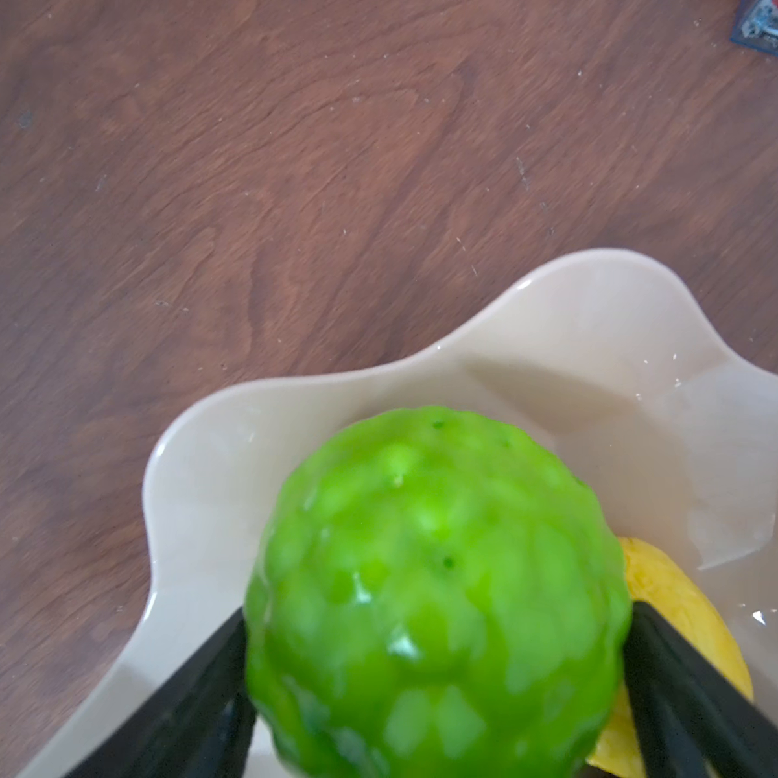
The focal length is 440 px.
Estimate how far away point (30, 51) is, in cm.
18.6
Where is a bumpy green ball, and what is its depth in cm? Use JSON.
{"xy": [439, 606], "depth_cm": 6.5}
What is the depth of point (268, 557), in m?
0.077
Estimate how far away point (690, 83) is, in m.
0.173
